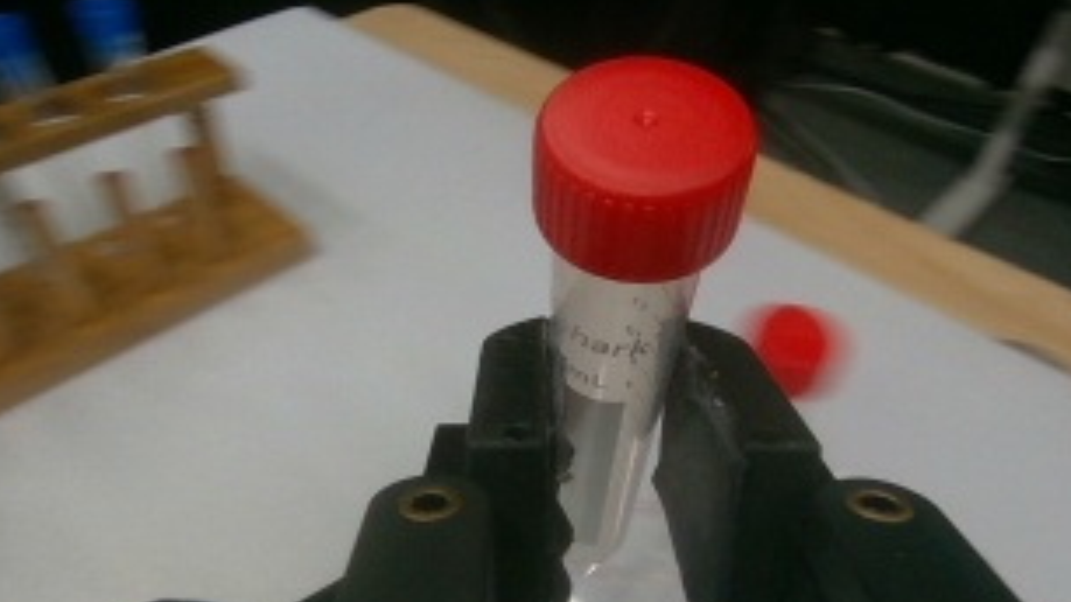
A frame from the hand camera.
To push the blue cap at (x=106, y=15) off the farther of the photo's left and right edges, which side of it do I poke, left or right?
Left
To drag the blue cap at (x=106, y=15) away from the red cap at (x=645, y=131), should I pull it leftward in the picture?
Yes
